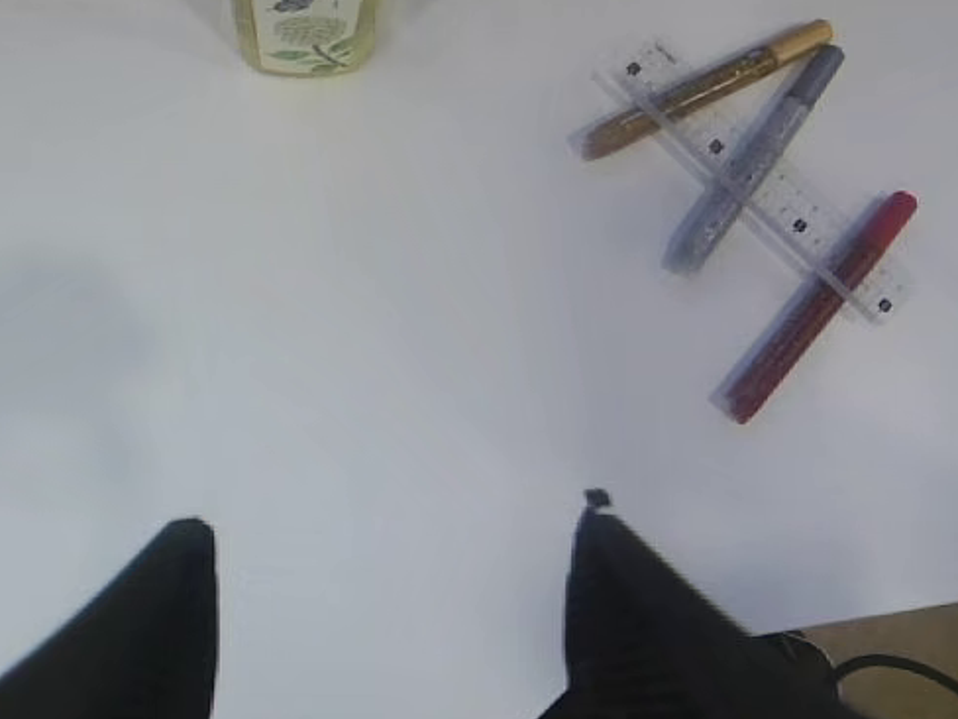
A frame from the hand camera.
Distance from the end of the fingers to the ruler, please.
380mm

